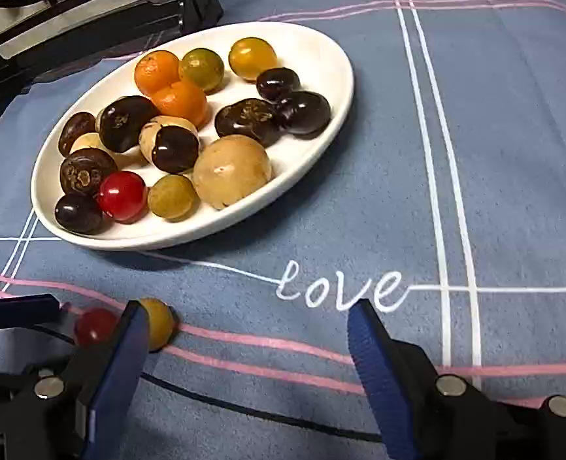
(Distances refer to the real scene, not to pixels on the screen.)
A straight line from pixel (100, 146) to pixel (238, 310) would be 16 cm long.
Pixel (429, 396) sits 8 cm from the camera.
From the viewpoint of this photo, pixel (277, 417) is 16 cm away.
